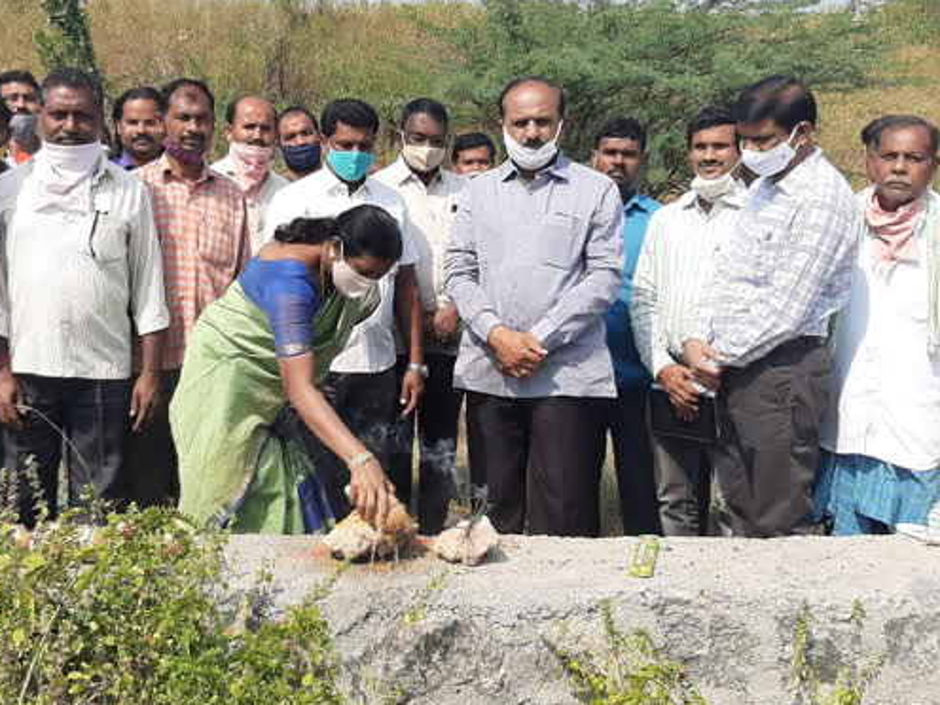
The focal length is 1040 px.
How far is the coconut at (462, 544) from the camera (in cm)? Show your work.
Edge pixels: (432, 540), (499, 540)
Actual size: about 16.4 cm
Size in the image = 499 - 432 = 67 px
Distance = focal length * actual size / size in the image = 1040 * 16.4 / 67 = 254.6 cm
